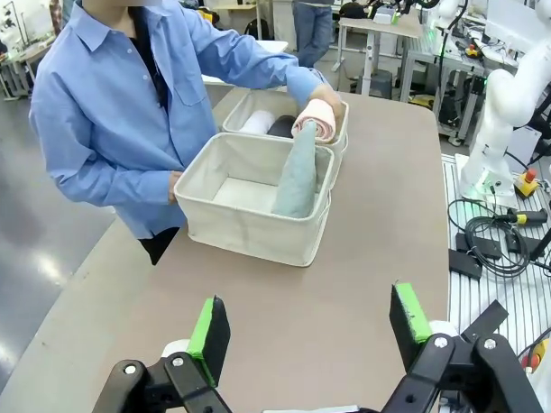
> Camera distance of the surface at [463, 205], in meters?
~0.939 m
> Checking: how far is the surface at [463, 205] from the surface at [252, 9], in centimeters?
~443.5 cm
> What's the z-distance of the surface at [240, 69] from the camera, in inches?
~30.8 in
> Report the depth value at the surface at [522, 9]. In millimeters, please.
~1487 mm
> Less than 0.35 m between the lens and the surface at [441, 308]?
No
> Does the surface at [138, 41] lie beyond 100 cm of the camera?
No
